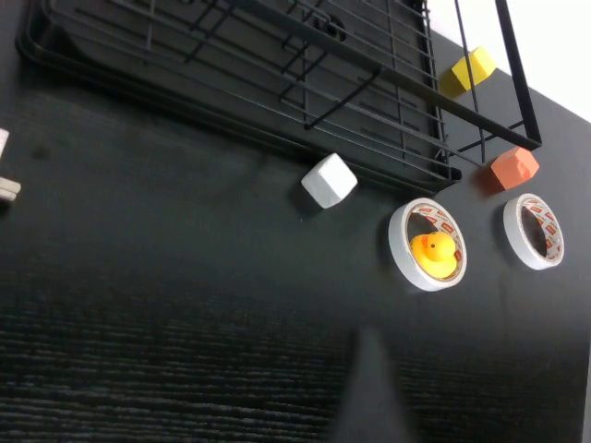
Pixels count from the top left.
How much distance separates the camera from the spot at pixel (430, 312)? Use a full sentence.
The spot at pixel (430, 312) is at a depth of 56.0 centimetres.

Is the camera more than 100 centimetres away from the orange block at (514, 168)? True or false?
False.

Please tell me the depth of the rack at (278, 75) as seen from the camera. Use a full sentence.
The rack at (278, 75) sits 52.8 centimetres from the camera.

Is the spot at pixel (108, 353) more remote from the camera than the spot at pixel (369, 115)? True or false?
False.

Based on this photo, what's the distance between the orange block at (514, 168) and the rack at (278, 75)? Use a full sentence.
Measured in 3D, the distance from the orange block at (514, 168) to the rack at (278, 75) is 35.3 centimetres.

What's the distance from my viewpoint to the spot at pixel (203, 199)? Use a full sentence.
The distance between the lens and the spot at pixel (203, 199) is 45.7 centimetres.

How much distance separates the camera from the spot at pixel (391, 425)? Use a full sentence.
In camera coordinates, the spot at pixel (391, 425) has a depth of 48.2 centimetres.

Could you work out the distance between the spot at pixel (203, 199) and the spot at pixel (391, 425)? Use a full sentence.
Going straight from the spot at pixel (203, 199) to the spot at pixel (391, 425) covers 25.1 centimetres.

